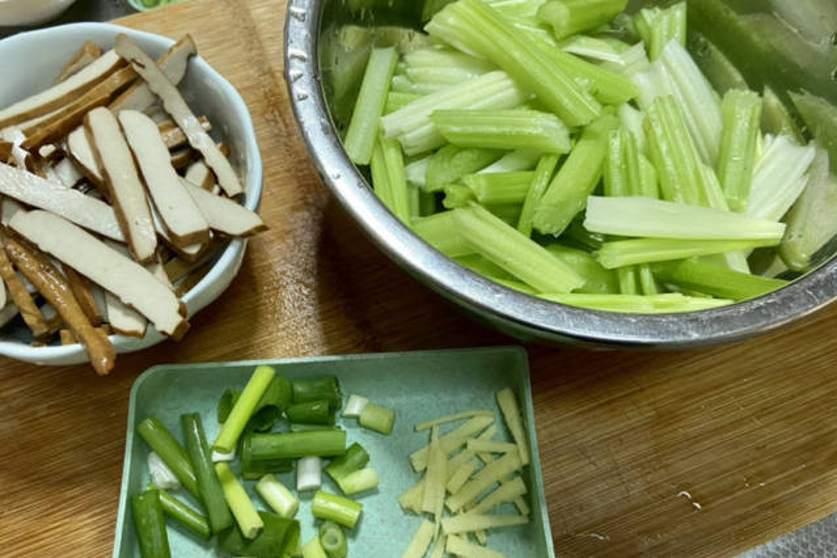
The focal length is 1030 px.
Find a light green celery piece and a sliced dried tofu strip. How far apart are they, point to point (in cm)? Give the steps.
Light green celery piece: at (675, 220), depth ≈ 31.5 cm
Sliced dried tofu strip: at (105, 269), depth ≈ 30.9 cm
Gap in the image plane ≈ 17.3 cm
Depth gap = 31.5 - 30.9 = 0.6 cm
Straight-line distance = sqrt(gap in the image plane^2 + depth gap^2) = sqrt(17.3^2 + 0.6^2) = 17.3 cm
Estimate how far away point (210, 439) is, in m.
0.328
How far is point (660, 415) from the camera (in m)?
0.335
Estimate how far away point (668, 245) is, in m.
0.318
